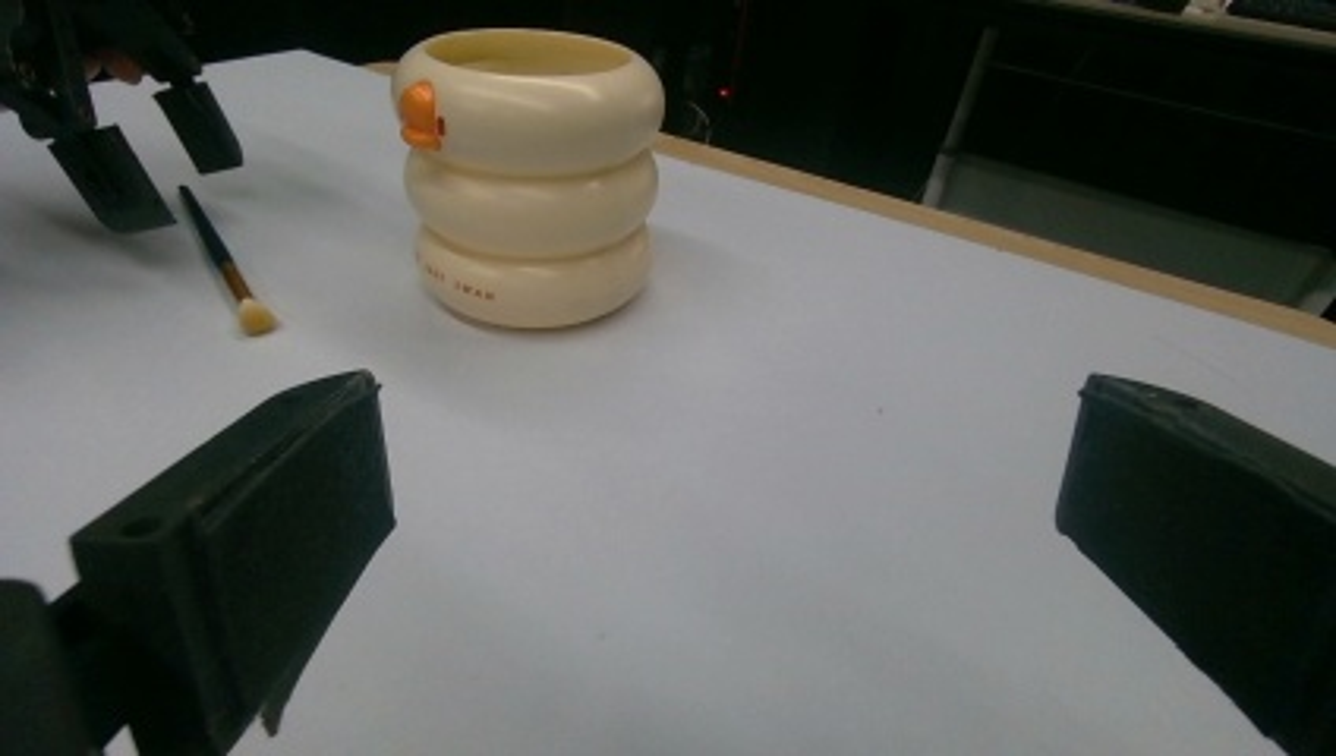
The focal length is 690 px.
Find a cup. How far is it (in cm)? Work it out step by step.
Pixel: (524, 174)
Opposite edges: (404, 179), (656, 179)
Apparent span = 656 - 404 = 252 px
Real span ≈ 9.5 cm
Distance from the camera = focal length · real span / apparent span = 690 · 9.5 / 252 = 26.0 cm
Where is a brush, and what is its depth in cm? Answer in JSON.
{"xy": [222, 259], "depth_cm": 29.7}
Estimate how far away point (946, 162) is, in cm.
154.0
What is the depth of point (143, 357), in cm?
25.0
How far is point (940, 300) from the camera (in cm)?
33.2
